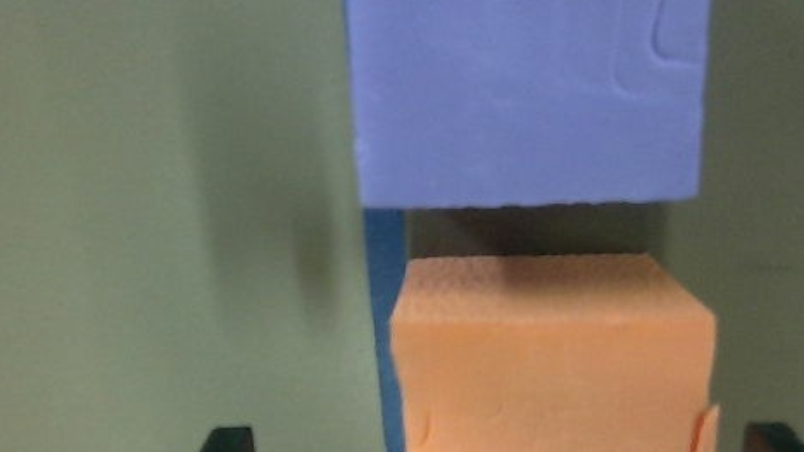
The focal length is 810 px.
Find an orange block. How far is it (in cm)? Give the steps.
Position in the image: (561, 421)
Endpoints: (407, 443), (714, 438)
Span in the image = sqrt((714 - 407)^2 + (443 - 438)^2) = 307 px
Physical span: about 5.6 cm
Distance from the camera = focal length * physical span / span in the image = 810 * 5.6 / 307 = 14.8 cm
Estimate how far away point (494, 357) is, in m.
0.15
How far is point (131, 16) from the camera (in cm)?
19.4
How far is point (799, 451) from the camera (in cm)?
13.0
